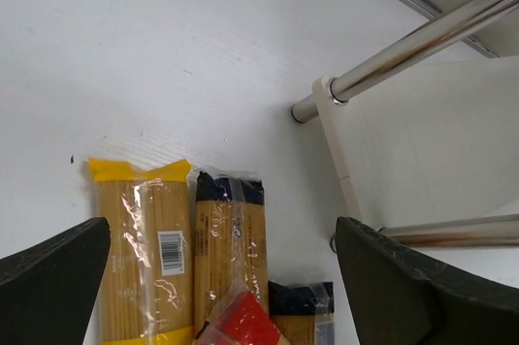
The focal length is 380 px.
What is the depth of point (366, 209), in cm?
37.1
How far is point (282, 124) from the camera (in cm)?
43.7
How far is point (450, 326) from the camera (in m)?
0.072
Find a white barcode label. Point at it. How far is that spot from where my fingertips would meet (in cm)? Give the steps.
Where the fingertips would meet: at (219, 225), depth ≈ 14.9 cm
White barcode label: at (170, 240), depth ≈ 33.1 cm
Ahead = object depth − fingertip depth = 33.1 − 14.9 = 18.2 cm
Right of the fingertips ≈ -5.0 cm
Down from the fingertips ≈ 3.3 cm
Distance = √(ahead² + right² + down²) = √(18.2² + (-5.0)² + 3.3²) = 19.2 cm
